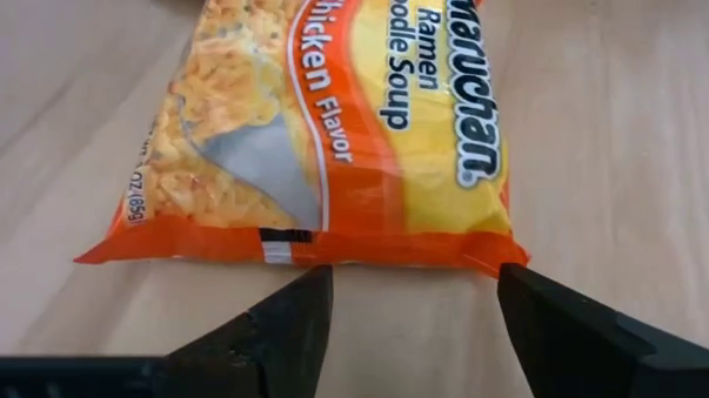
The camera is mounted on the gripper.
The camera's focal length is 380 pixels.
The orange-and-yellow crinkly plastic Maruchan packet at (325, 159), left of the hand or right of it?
Left.

